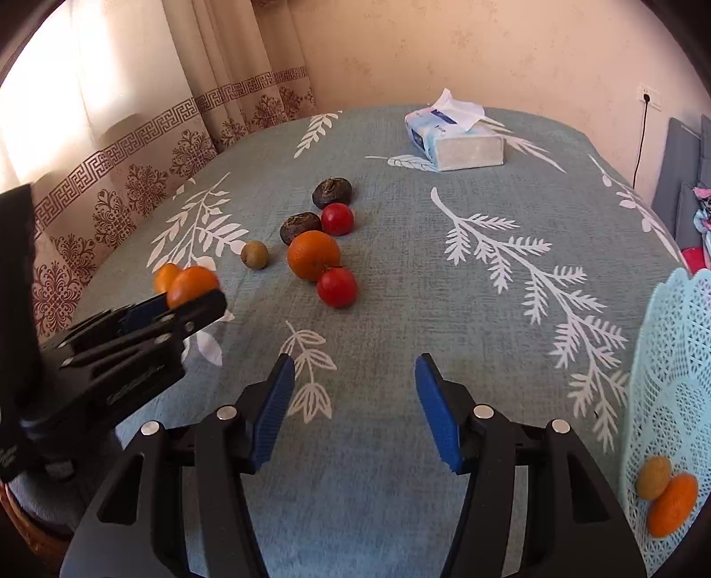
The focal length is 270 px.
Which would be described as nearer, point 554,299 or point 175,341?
point 175,341

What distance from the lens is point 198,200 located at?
14.58 inches

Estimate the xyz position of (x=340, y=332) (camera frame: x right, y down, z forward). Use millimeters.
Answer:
(-8, 27, 178)

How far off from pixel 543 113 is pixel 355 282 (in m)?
1.15

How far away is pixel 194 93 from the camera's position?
0.44m

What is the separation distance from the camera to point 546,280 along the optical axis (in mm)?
166

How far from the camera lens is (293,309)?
7.83 inches

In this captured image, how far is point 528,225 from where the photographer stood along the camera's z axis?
0.20 meters

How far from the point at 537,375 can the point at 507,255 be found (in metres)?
0.10

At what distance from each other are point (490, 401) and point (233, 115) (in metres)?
0.78

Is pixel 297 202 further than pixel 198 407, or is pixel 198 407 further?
pixel 297 202

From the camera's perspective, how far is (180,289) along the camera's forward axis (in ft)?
0.49

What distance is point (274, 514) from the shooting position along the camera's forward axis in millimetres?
105

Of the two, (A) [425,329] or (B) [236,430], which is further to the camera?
(A) [425,329]

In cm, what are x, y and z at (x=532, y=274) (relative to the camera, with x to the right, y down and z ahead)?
(13.4, -1.3, 17.2)

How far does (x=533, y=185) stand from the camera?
0.24 metres

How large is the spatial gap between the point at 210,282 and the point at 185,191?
1.255 ft

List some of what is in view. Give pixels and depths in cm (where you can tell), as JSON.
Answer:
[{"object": "light-blue lace basket", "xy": [667, 378]}, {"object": "longan", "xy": [653, 477]}, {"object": "teal leaf-print tablecloth", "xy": [444, 311], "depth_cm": 17.1}, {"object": "kumquat", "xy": [673, 505]}]
